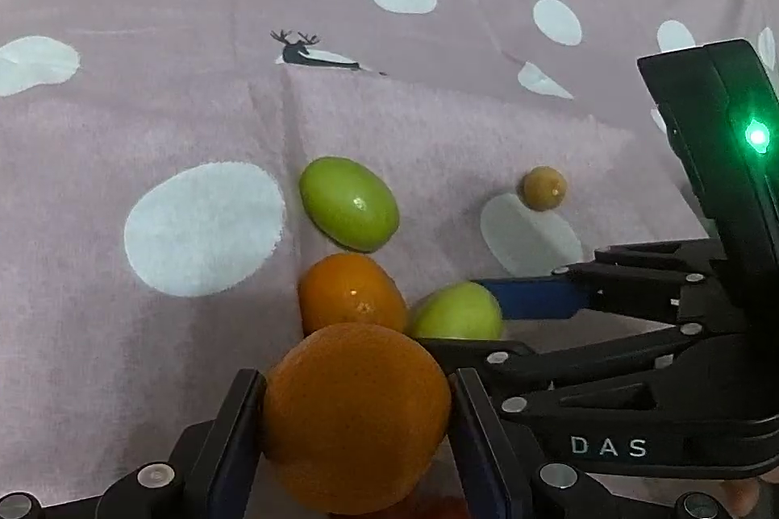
(1) Sanity check: how long is the green oval fruit at (347, 201) really, in millimetres?
Solution: 50 millimeters
(2) For a two-finger grasp, how wide is the green oval fruit at (347, 201), in millimetres?
Solution: 35 millimeters
(3) the round orange at (356, 401) how wide
(in millimetres)
Solution: 39 millimeters
(4) distance the round orange at (356, 401) and the pink polka-dotted cloth at (20, 249)
(in millimetres)
Solution: 170 millimeters
(5) Camera-wise, the pink polka-dotted cloth at (20, 249) or the round orange at (356, 401), which is closer?
Solution: the round orange
